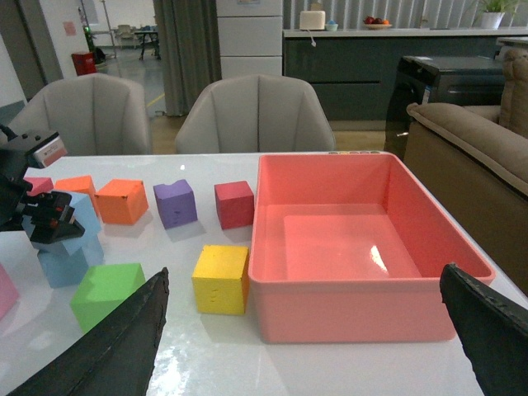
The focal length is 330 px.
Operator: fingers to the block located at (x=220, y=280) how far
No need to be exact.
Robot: 29 cm from the fingertips.
